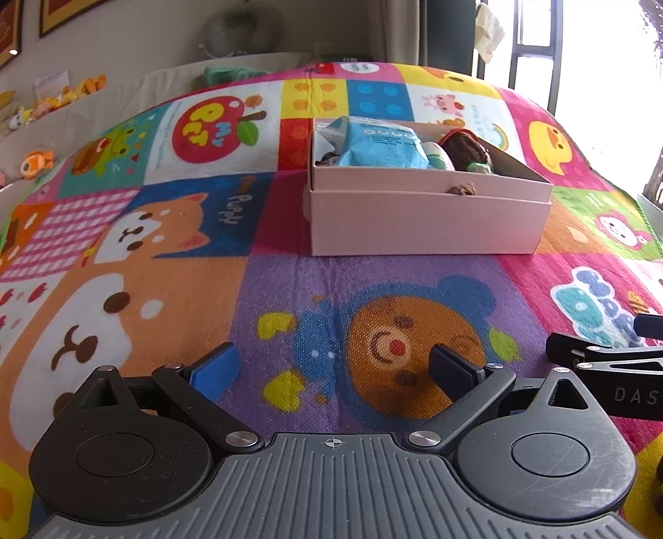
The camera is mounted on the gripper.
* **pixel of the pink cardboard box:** (427, 220)
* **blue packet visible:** true
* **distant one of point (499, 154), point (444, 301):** point (499, 154)
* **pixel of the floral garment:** no floral garment in this image
